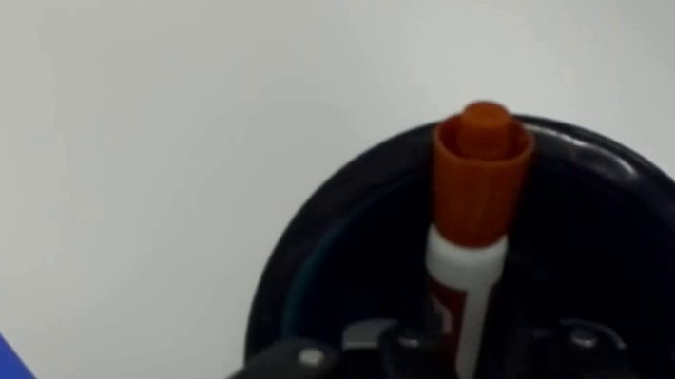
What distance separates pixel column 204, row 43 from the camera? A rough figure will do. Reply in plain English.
Pixel column 204, row 43 sits 25cm from the camera.

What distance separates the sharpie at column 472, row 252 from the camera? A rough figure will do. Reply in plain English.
The sharpie at column 472, row 252 sits 14cm from the camera.

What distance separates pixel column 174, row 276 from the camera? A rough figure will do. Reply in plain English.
Pixel column 174, row 276 sits 24cm from the camera.

